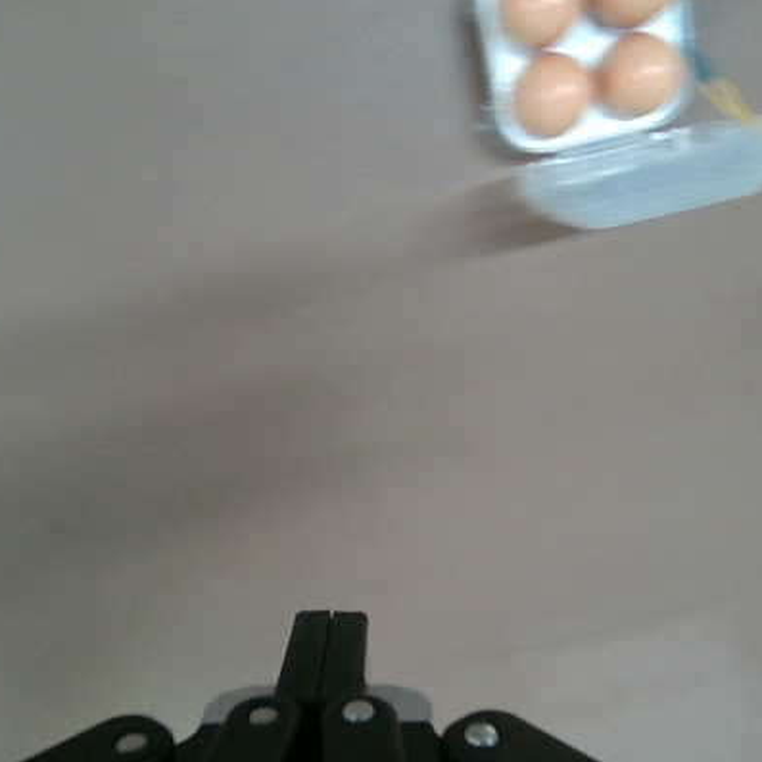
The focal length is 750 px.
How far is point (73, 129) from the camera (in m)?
0.403
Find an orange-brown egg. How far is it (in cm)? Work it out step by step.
Position in the image: (553, 95)
Edge pixels: (521, 76), (580, 116)
Size in pixels = sqrt((580 - 521)**2 + (116 - 76)**2) = 71 px
True size ~ 3.7 cm
Depth = focal length * true size / size in pixels = 750 * 3.7 / 71 = 39.1 cm
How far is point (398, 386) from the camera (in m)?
0.467
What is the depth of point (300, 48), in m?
0.397
